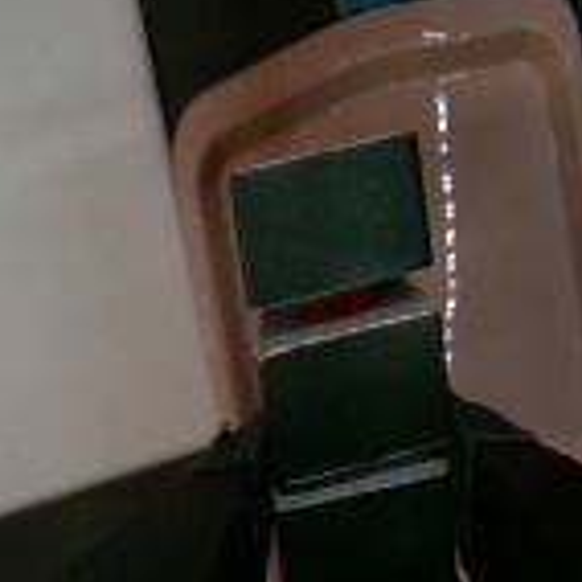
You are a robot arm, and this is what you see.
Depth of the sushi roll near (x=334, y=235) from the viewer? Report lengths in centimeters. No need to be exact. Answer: 12cm
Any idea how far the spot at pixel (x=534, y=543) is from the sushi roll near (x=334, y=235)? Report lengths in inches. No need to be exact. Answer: 2in
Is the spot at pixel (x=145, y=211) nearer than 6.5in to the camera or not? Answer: no
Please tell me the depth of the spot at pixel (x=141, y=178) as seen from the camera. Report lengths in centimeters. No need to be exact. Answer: 27cm
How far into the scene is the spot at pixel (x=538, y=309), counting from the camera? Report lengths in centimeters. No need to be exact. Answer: 26cm
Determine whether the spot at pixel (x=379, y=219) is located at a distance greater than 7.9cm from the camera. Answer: yes
